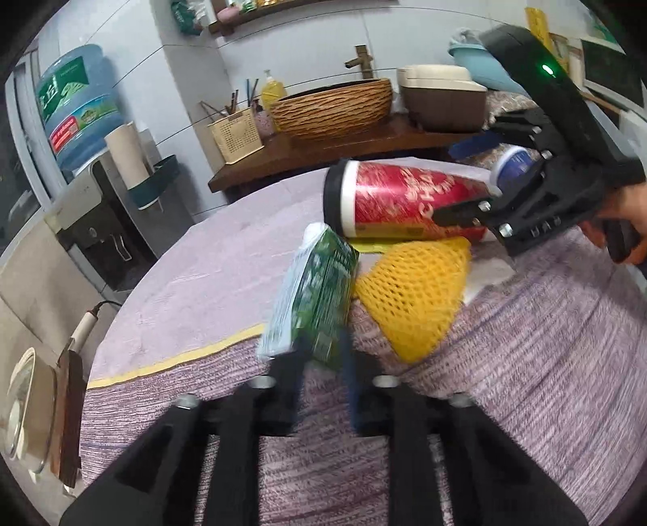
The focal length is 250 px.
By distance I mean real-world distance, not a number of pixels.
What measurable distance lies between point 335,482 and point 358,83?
989mm

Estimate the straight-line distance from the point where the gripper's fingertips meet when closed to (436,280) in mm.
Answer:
93

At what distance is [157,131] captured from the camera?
543mm

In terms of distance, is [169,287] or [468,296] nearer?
[468,296]

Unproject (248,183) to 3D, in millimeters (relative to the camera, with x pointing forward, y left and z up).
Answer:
(687, 226, 263)

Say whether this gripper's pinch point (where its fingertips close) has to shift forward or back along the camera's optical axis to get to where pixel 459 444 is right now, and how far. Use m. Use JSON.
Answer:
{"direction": "back", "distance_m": 0.083}

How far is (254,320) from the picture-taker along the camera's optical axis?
228 millimetres

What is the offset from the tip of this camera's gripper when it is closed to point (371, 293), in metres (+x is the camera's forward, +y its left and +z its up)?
(0.061, -0.037, 0.018)

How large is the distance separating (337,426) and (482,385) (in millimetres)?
110

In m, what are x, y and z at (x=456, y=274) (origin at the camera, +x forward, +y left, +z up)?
(0.167, -0.099, -0.002)

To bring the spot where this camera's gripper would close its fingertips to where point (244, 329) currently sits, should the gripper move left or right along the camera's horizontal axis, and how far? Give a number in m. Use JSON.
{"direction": "left", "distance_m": 0.076}

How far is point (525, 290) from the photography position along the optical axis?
0.18m

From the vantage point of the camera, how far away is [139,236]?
0.53m

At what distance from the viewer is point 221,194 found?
28.59 inches

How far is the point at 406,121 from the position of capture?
61.9 centimetres

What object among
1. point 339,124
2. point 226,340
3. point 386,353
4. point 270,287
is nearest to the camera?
point 386,353

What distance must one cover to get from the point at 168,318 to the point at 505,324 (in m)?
0.35

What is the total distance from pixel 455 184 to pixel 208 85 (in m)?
0.85

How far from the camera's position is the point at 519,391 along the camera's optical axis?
0.12 m

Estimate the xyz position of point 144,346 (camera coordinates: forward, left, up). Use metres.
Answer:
(0.231, 0.217, -0.090)

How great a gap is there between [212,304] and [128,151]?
1.618 feet

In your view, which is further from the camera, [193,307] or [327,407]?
[193,307]

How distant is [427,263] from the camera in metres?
0.17

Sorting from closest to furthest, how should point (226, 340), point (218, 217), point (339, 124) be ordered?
point (226, 340) → point (218, 217) → point (339, 124)

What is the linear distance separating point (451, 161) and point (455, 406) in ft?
2.28

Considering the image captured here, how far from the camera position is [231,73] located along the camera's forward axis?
71.5cm

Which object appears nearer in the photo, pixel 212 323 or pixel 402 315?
pixel 402 315
